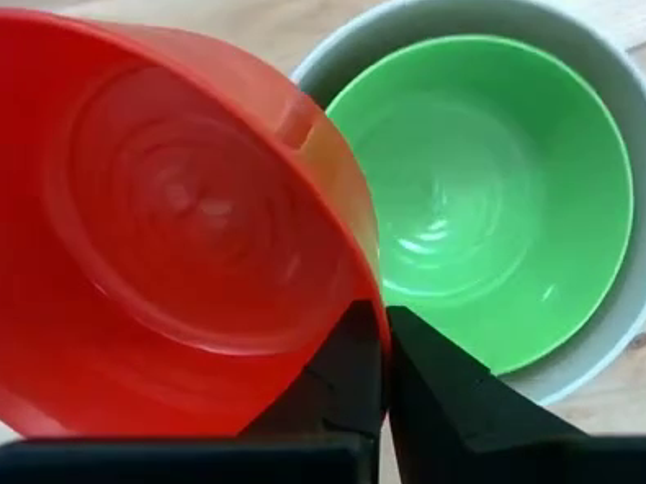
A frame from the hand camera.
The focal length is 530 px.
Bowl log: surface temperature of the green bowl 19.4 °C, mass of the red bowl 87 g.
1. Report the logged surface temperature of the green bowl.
The green bowl's logged surface temperature is 19.4 °C.
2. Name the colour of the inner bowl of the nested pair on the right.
Bright green
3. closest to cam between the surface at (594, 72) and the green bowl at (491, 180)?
the surface at (594, 72)
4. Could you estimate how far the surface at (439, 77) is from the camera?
203 mm
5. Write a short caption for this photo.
A gripper holds a bowl by its rim beside two nested bowls on a wooden surface.
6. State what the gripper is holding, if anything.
The rim of a red bowl
